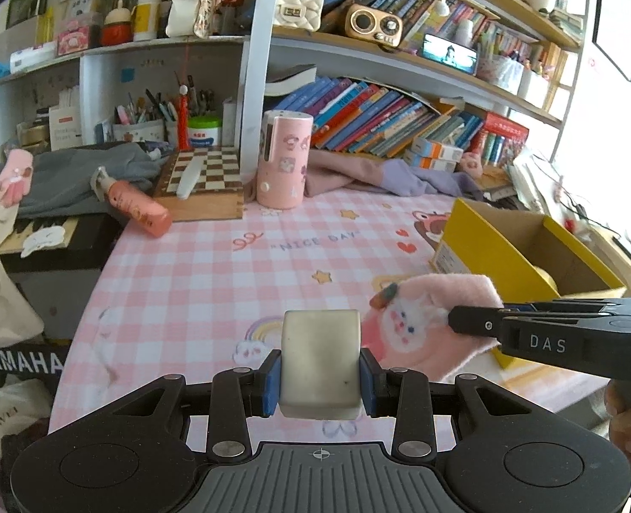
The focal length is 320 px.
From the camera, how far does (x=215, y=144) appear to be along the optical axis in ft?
2.233

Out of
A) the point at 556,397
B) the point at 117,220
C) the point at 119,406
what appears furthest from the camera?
the point at 117,220

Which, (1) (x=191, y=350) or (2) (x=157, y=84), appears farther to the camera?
(2) (x=157, y=84)

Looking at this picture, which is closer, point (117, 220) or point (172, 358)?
point (172, 358)

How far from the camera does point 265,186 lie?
0.517m

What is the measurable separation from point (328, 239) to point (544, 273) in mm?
318

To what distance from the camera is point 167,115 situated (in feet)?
2.249

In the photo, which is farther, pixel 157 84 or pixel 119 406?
pixel 157 84

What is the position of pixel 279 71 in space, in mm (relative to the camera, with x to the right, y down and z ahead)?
(-99, -509, 763)

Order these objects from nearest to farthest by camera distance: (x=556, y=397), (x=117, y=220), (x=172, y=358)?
(x=172, y=358)
(x=556, y=397)
(x=117, y=220)

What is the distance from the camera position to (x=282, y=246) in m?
0.447

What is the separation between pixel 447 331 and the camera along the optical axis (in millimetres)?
191

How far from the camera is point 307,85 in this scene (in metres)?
0.661

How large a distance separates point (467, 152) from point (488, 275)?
1.942 ft

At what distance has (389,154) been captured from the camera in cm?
78.7

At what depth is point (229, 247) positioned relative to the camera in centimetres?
42.5

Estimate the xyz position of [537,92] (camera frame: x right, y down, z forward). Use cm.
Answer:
(61.8, -47.9, 64.8)

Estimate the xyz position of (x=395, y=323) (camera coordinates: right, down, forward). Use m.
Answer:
(0.058, 0.048, 0.224)

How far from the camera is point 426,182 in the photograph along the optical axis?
720 mm

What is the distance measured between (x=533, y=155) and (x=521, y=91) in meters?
0.189

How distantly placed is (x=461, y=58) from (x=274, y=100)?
1.537 feet

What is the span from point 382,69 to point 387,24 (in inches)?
9.62
